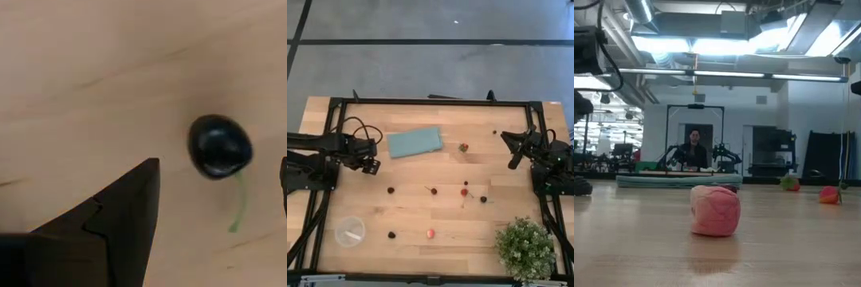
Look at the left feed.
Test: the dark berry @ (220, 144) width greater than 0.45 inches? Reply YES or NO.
YES

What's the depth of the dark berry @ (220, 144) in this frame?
115 millimetres

